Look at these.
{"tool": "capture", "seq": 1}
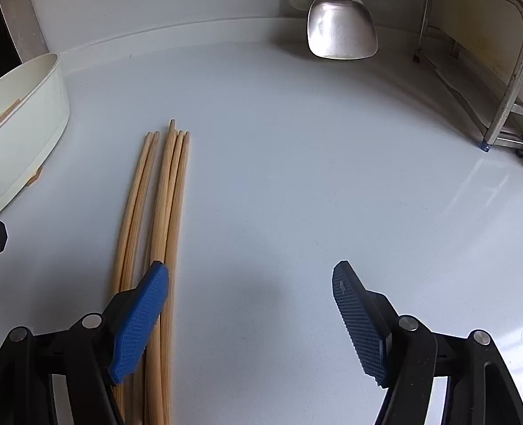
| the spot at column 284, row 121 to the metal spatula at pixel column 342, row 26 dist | 16.9 centimeters |
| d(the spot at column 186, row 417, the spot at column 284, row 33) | 45.5 centimeters |
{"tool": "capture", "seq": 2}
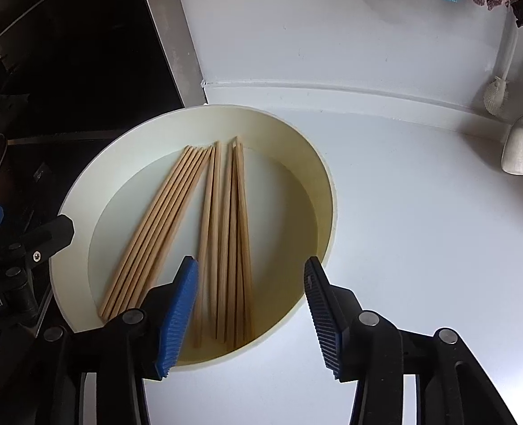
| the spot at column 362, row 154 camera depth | 34.7 centimeters |
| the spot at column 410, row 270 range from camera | 25.4 centimeters |
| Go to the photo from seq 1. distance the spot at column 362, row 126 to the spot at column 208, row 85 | 17.5 centimeters |
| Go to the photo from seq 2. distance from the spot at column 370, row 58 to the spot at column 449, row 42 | 12.5 centimeters |
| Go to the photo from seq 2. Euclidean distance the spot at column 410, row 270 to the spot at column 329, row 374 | 13.3 centimeters |
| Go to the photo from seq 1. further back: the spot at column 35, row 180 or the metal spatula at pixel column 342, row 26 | The metal spatula at pixel column 342, row 26 |
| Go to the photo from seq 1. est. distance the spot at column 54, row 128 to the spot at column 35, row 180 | 5.9 centimeters |
